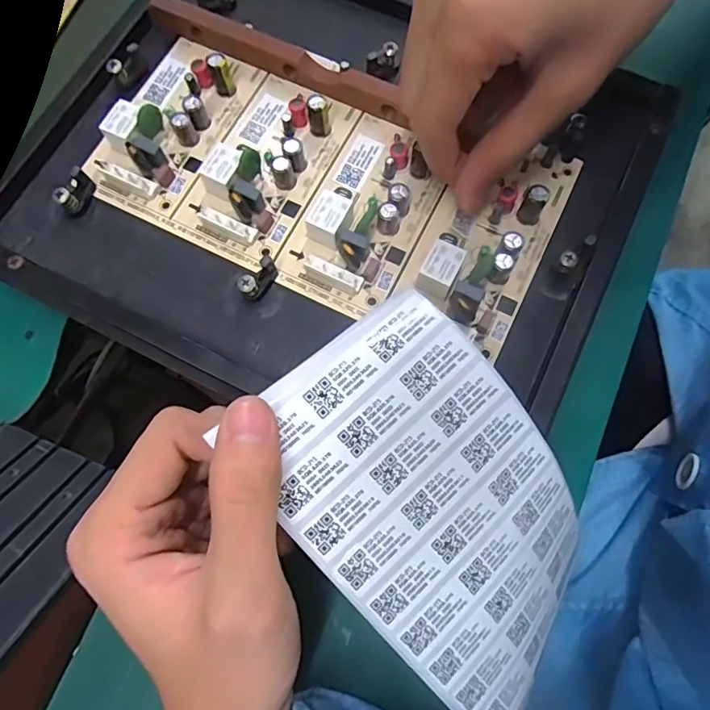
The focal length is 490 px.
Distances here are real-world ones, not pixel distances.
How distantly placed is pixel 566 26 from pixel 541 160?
82mm

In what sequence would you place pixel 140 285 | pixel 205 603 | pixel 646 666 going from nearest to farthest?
1. pixel 205 603
2. pixel 140 285
3. pixel 646 666

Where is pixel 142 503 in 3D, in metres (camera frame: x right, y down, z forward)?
(-0.067, 0.047, 0.155)

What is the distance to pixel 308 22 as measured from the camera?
286 mm

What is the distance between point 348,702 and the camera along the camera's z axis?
204 mm

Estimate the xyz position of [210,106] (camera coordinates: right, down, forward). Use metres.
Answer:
(-0.075, -0.129, 0.253)

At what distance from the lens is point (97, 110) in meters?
0.254

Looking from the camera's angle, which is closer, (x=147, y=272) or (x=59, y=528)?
(x=59, y=528)

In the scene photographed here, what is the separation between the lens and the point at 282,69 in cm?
25.2

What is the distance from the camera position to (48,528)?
20.1 cm

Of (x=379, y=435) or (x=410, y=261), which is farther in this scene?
(x=410, y=261)

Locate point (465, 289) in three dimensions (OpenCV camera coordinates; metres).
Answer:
(0.048, -0.029, 0.214)

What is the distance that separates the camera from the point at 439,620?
0.181 meters

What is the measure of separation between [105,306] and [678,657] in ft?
1.067

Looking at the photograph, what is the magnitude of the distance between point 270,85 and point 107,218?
10.8cm

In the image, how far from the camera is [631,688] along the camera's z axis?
28.4cm

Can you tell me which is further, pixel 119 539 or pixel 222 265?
pixel 222 265

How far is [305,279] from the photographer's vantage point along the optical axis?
8.99 inches

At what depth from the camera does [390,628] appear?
17.5cm

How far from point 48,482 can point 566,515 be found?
0.225m

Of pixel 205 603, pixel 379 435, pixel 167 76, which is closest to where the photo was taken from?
pixel 205 603

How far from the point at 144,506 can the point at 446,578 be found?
0.109 meters

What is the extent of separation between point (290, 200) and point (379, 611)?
0.602 ft
